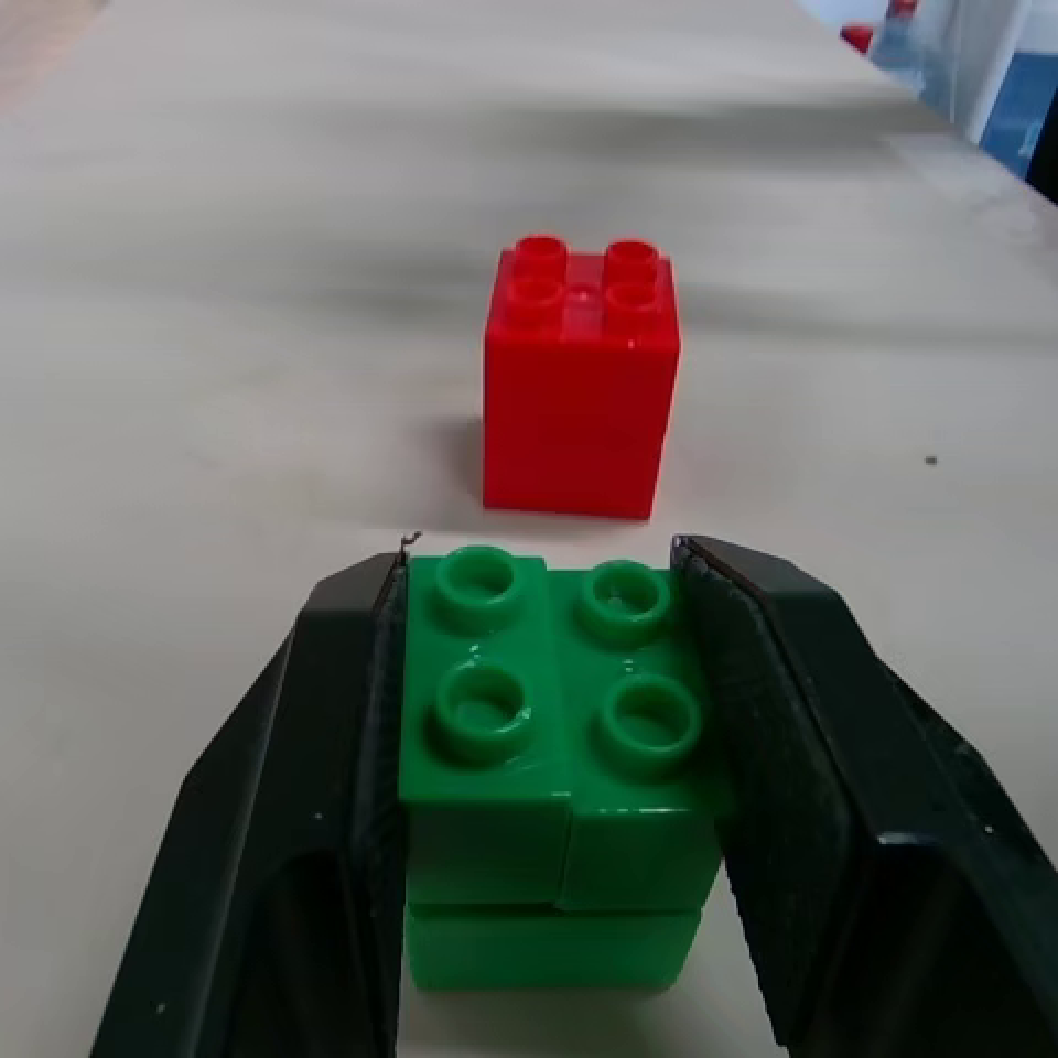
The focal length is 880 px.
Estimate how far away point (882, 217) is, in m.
0.250
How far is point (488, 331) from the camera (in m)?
0.139
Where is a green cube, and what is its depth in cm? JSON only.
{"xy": [560, 726], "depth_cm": 8.0}
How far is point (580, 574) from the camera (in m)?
0.097
